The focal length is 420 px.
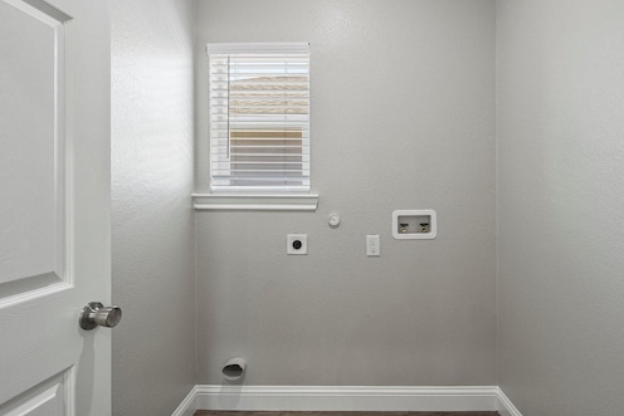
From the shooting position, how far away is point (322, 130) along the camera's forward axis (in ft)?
7.54

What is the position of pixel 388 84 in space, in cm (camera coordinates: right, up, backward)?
(42, 68, -225)

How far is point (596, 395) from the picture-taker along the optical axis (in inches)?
53.3

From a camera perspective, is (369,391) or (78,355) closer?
(78,355)

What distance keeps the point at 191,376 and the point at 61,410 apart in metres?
1.59

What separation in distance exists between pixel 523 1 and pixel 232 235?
6.22 feet

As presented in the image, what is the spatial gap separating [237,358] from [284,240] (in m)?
0.70

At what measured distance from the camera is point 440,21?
7.28 feet

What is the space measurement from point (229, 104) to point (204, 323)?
1233 mm

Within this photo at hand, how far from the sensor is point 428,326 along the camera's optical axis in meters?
2.28

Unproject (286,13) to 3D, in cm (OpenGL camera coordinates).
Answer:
(-14, 107, -228)

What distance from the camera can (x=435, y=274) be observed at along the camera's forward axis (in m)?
2.27

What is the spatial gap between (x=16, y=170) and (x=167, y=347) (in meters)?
1.49

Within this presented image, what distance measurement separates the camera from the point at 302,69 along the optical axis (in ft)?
7.56

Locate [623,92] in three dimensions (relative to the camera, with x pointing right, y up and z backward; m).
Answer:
(0.96, 0.36, -1.20)

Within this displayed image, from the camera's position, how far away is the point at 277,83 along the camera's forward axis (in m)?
2.33

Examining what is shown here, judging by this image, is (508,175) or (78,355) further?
(508,175)

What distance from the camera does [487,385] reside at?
2269mm

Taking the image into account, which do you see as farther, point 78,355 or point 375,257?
point 375,257

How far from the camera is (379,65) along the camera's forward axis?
88.6 inches

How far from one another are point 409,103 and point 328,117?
451mm
